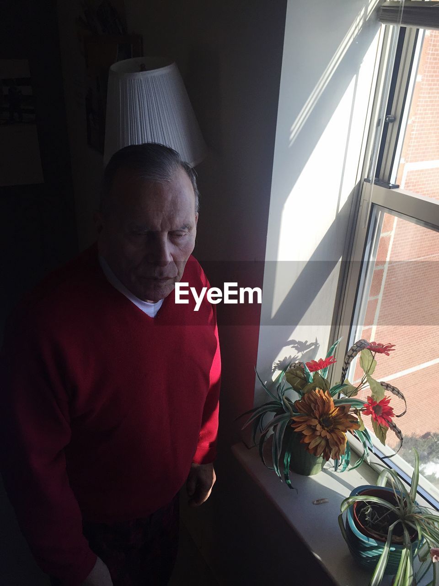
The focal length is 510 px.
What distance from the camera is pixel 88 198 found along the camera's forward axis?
95.2 inches

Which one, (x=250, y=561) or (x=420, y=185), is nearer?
(x=420, y=185)

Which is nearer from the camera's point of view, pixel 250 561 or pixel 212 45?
pixel 212 45

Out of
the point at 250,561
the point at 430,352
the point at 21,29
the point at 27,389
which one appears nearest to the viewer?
the point at 27,389

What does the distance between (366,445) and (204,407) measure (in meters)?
0.46

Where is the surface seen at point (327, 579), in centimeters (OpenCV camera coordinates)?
(26, 70, 125)

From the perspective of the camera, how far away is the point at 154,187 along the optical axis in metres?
1.01

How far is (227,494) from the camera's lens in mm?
1724

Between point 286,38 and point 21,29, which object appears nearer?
point 286,38

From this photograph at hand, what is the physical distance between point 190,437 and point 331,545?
419mm

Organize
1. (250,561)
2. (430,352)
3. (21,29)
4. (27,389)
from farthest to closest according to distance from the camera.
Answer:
(21,29)
(250,561)
(430,352)
(27,389)

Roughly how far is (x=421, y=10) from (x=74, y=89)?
1.64 metres

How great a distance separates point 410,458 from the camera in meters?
1.34

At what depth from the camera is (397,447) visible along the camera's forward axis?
4.52 feet

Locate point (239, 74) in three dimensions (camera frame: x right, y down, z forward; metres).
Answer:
(0.05, -0.51, 1.20)

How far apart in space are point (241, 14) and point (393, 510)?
1.15 metres

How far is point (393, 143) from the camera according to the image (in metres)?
1.20

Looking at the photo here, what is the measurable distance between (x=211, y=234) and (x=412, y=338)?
610 millimetres

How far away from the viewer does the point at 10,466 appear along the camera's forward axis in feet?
3.53

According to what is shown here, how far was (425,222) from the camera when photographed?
1134 mm

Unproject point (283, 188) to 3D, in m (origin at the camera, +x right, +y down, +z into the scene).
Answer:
(0.15, -0.24, 1.17)

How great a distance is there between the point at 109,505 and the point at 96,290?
1.81 feet

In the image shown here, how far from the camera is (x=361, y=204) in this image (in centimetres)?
128
